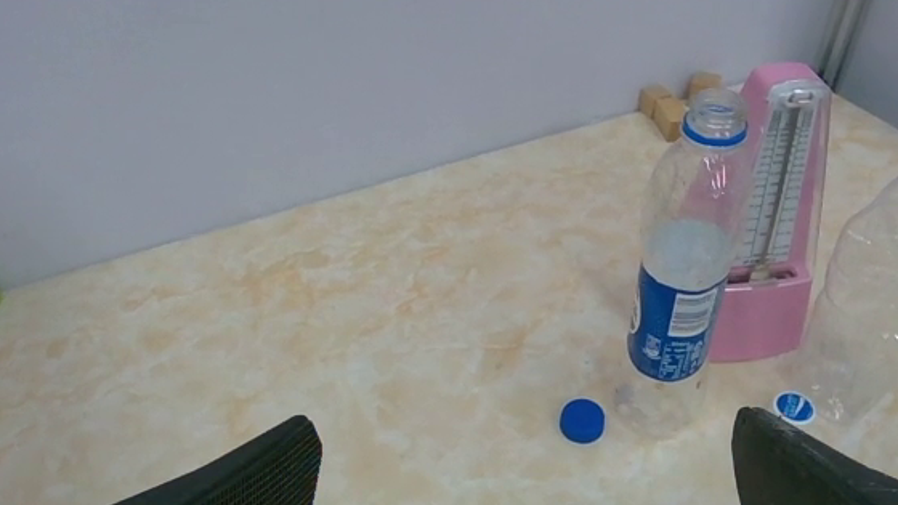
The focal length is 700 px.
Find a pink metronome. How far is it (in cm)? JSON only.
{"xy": [764, 310], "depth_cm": 49.4}
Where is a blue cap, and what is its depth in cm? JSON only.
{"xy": [579, 419], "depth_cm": 47.0}
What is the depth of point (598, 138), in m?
0.740
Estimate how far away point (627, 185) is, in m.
0.683
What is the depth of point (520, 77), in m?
0.684
